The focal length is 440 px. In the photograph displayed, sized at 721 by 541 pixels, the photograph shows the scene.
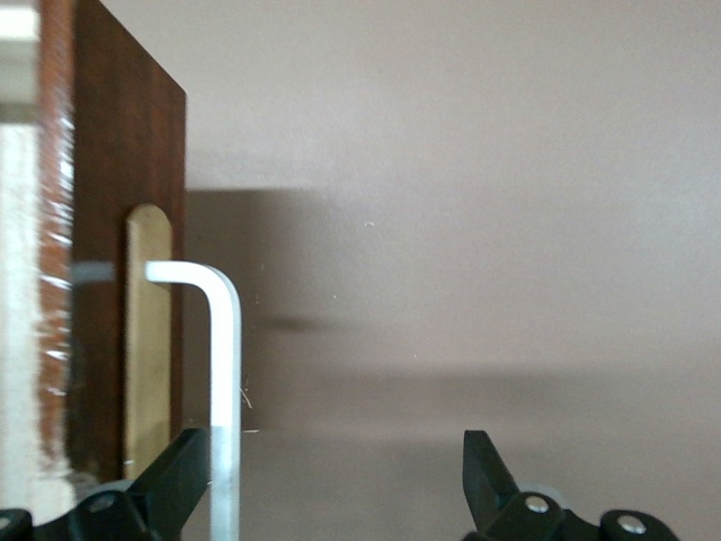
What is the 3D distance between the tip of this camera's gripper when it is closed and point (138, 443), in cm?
7.0

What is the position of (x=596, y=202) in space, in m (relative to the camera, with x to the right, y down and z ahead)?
(0.157, -0.049, 0.293)

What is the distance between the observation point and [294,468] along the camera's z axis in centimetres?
30.5

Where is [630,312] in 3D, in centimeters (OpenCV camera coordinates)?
(18.0, 2.5, 29.3)

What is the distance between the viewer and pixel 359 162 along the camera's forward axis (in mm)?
301

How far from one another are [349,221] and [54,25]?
0.633ft

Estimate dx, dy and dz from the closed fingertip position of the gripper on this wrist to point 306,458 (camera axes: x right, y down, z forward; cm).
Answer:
(-3.0, 6.6, 14.0)

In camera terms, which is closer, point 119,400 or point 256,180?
point 119,400

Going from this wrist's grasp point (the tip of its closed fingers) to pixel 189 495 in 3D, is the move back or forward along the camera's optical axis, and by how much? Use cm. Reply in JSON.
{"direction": "back", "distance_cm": 2.8}

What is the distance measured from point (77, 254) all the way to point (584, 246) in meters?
0.287

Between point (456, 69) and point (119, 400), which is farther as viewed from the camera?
point (456, 69)

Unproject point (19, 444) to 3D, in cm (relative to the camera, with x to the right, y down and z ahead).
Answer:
(-13.9, 6.8, 17.5)

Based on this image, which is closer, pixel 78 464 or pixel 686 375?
pixel 78 464

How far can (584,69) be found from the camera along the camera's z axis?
29.3 cm

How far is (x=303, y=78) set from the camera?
0.303m

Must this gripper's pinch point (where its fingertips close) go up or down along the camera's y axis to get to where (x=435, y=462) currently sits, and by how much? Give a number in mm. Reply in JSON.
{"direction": "down", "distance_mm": 67}

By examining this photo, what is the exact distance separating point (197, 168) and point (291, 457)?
21.3 cm

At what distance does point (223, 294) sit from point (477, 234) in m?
0.193

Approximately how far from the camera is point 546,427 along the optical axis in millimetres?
296

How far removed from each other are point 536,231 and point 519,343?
7.7 centimetres

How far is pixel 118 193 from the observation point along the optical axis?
153mm

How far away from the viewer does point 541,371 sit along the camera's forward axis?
11.66 inches

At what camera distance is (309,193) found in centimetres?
30.3

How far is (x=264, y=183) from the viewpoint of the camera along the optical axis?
0.999 ft

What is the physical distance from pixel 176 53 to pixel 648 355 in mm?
388
